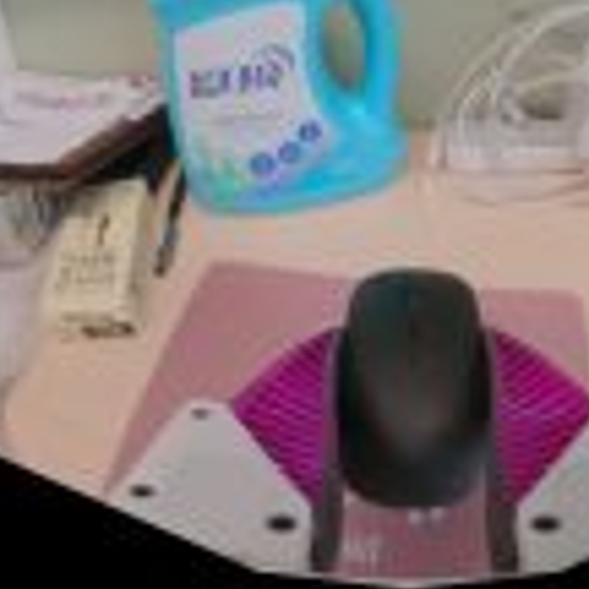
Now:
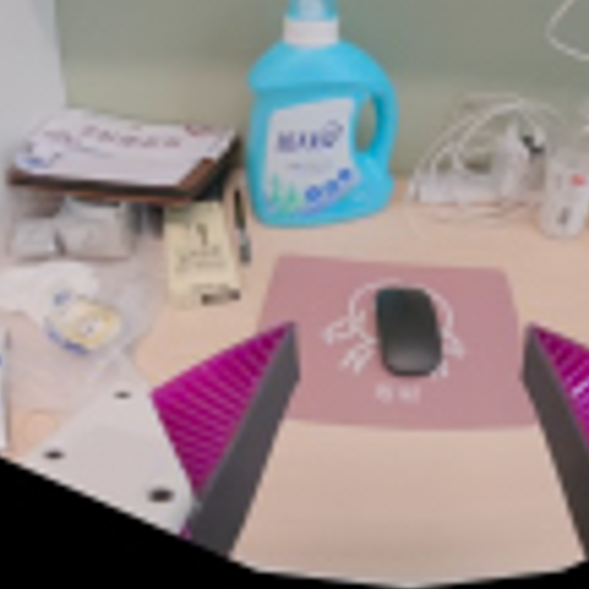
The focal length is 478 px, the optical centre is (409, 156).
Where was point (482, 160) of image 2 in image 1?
[549, 101]
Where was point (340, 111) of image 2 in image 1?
[284, 28]
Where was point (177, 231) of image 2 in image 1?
[74, 227]
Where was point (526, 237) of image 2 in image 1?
out of view
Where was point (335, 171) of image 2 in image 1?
[292, 127]
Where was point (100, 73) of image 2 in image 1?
[41, 26]
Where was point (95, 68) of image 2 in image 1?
[35, 21]
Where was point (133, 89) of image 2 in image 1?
[74, 40]
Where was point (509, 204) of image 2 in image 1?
out of view
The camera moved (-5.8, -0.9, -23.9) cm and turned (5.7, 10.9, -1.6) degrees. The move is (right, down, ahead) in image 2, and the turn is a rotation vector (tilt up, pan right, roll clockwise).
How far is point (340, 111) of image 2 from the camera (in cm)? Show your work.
Match in image 1: (284, 28)
Lens distortion: too large to triangulate
Depth ≈ 51.7 cm
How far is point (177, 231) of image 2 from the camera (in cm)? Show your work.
Match in image 1: (74, 227)
Lens distortion: too large to triangulate
Depth ≈ 48.1 cm
